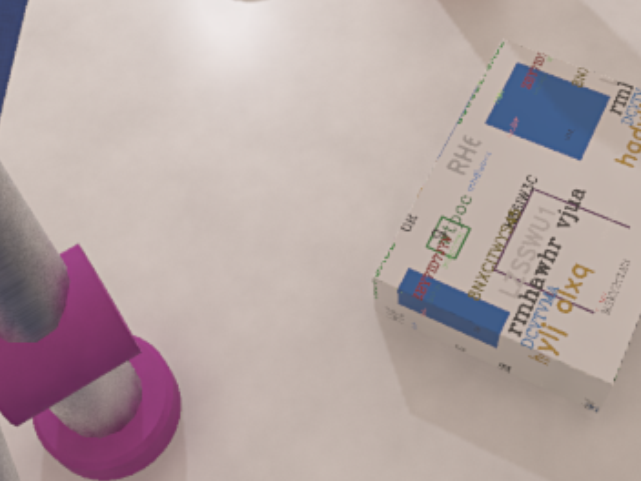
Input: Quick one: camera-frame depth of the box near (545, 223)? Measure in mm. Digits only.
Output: 673
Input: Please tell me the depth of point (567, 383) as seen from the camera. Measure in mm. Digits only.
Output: 654
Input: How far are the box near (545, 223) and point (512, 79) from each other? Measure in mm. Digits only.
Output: 118
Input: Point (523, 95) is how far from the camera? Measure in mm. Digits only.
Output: 719
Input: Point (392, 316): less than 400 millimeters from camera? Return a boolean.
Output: False
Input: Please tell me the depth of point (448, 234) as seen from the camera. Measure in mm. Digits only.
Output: 675
